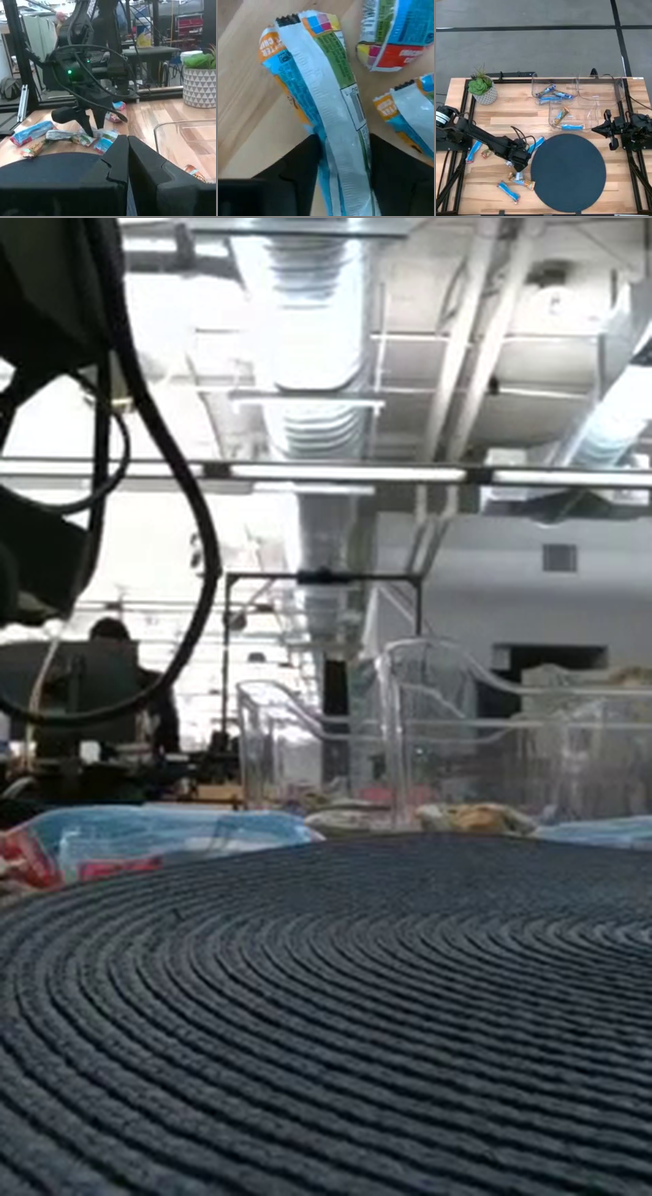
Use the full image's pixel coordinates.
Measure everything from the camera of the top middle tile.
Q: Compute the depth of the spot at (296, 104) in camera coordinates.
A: 0.096 m
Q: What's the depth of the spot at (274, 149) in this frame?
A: 0.114 m
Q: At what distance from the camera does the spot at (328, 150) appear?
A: 0.095 m
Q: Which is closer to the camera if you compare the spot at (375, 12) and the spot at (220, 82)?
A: the spot at (375, 12)
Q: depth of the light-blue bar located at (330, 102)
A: 0.089 m
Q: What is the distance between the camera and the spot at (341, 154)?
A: 0.092 m
